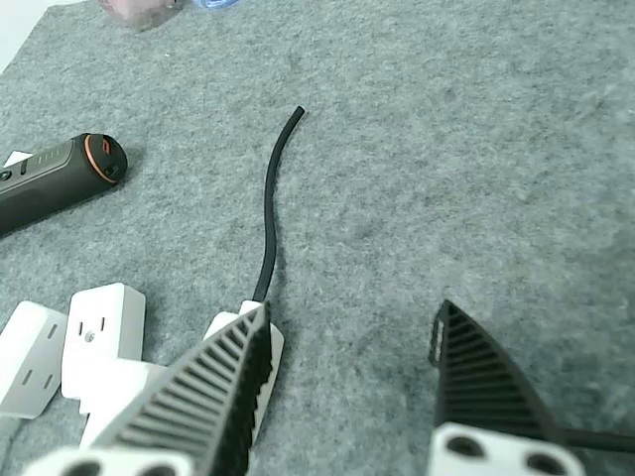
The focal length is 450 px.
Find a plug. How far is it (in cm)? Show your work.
Position in the image: (32, 337)
Endpoints: (23, 418), (36, 304)
Span in the image = sqrt((36 - 23)^2 + (418 - 304)^2) = 115 px
Physical span: about 5.2 cm
Distance from the camera = focal length * physical span / span in the image = 450 * 5.2 / 115 = 20.3 cm
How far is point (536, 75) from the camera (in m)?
0.229
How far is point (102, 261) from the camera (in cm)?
25.5
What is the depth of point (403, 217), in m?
0.209
